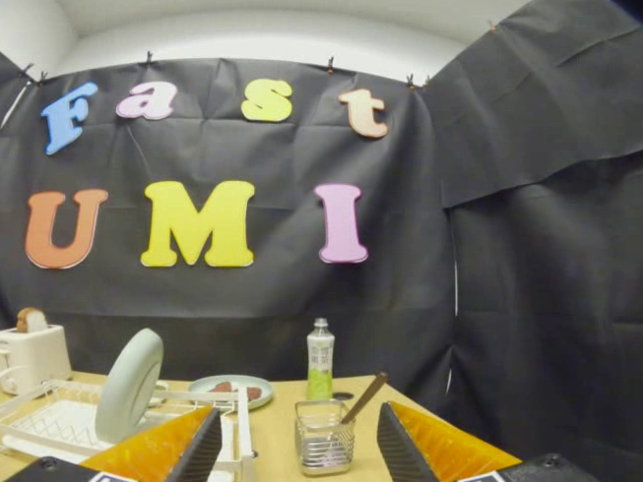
I'd like the distance from the camera to the green-labelled bottle @ <320, 359>. Answer in mm. Return JSON.
Answer: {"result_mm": 640}
I'd like the distance from the camera to the white dish rack @ <58, 419>. Answer in mm. Return JSON.
Answer: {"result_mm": 315}
I'd like the distance from the camera to the pale plate @ <129, 385>. Answer in mm. Return JSON.
Answer: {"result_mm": 290}
I'd like the distance from the camera to point <407, 388>. Answer in mm. Return JSON.
Answer: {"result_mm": 984}
I'd like the distance from the camera to point <333, 55>. Answer in mm. Return JSON.
Answer: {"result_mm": 1302}
